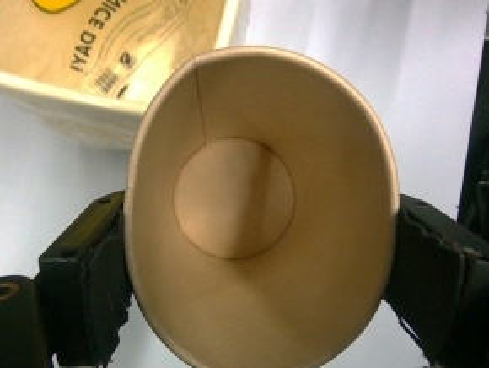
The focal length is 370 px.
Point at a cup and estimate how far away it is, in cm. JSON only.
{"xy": [262, 211], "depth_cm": 16.1}
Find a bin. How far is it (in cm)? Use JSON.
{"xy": [93, 59], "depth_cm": 31.4}
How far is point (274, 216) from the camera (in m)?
0.161
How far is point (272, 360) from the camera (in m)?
0.090
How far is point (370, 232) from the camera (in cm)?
9.1
